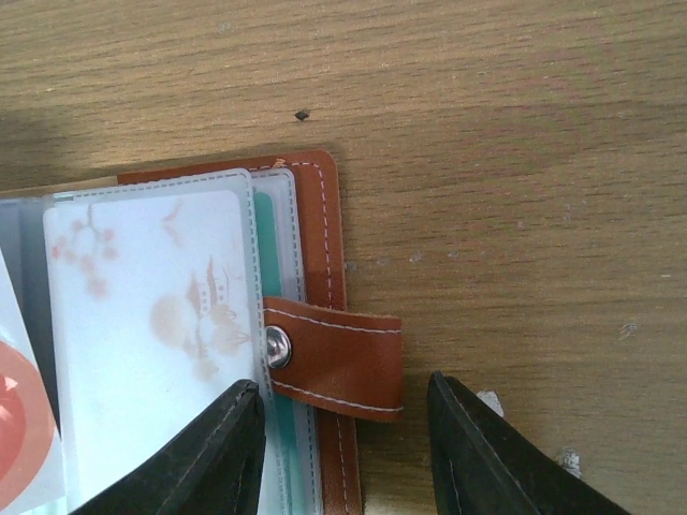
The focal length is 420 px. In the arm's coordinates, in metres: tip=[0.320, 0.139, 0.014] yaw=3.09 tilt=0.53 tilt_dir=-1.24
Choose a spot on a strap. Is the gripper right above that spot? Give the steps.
Strap: at (345, 369)
Going straight down, the gripper lands at: (347, 403)
Offset right in the image: about 0.002 m
Offset up in the image: about 0.009 m
Image right, in the arm's axes = (cos(yaw), sin(yaw)) = (cos(3.09), sin(3.09)) = (-0.999, 0.052)
Image up, in the arm's axes = (-sin(yaw), cos(yaw)) = (-0.052, -0.999)
Move = offset right * image right + offset up * image up = 0.002 * (-0.999, 0.052) + 0.009 * (-0.052, -0.999) = (-0.002, -0.009) m
Target = tip + move = (0.320, 0.139) + (-0.002, -0.009) = (0.318, 0.130) m
Distance to move = sqrt((-0.002)^2 + (-0.009)^2) = 0.009 m
Lined up (within 0.02 m)? 0.009 < 0.02, so yes
